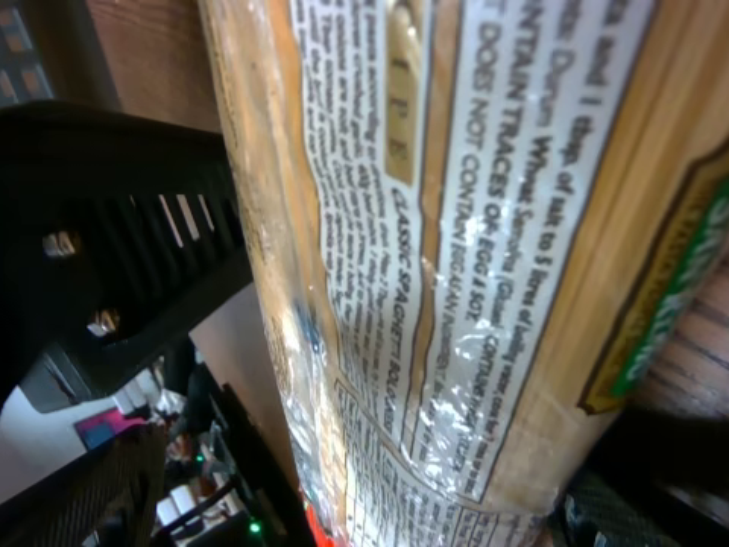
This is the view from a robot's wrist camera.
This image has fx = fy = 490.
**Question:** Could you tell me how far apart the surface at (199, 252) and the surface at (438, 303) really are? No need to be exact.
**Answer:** Approx. 8 centimeters

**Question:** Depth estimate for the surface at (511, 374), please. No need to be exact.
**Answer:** Approx. 7 centimeters

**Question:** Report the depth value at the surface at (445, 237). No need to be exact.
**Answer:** Approx. 6 centimeters

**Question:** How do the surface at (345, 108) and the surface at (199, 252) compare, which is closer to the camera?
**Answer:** The surface at (345, 108)

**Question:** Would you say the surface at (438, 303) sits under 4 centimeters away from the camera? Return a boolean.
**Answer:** False

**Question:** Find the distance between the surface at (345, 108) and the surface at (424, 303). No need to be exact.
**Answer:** Approx. 3 centimeters

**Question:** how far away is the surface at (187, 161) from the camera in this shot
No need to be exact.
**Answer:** Approx. 11 centimeters

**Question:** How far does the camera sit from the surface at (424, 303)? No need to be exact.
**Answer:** Approx. 7 centimeters

